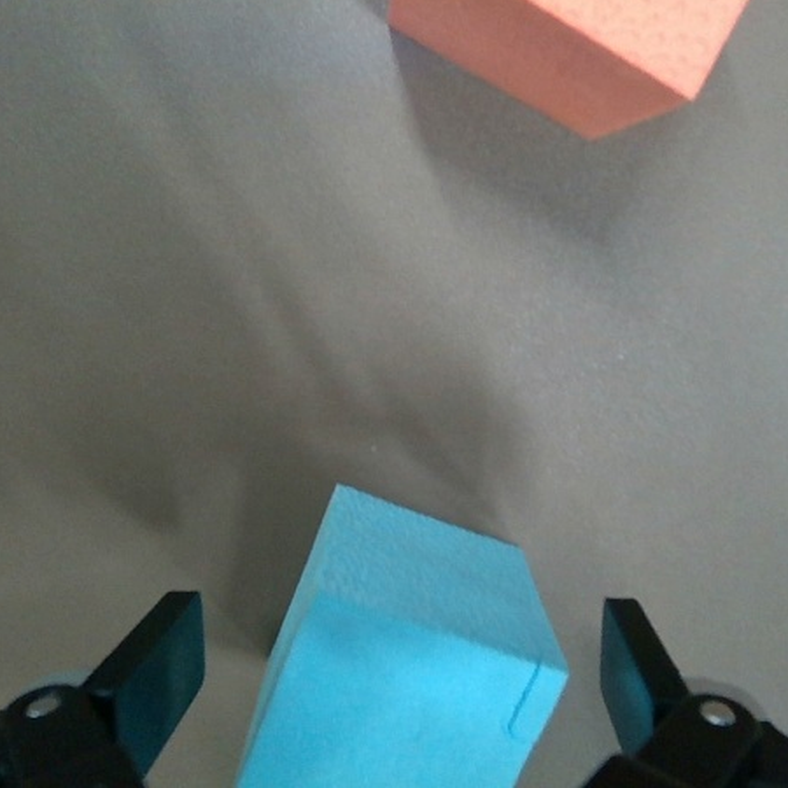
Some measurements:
If we want the gripper farther from the orange block seen at <603, 35>, do we nudge it right or left?
Answer:
left
Pick the orange block seen at <603, 35> as your reference: is the small blue matte foam cube seen at <415, 673> to the left or to the right in the frame?
Answer:
left
To place the orange block seen at <603, 35> at the small blue matte foam cube seen at <415, 673>, would a person move it down or up in the picture?
Answer:
down
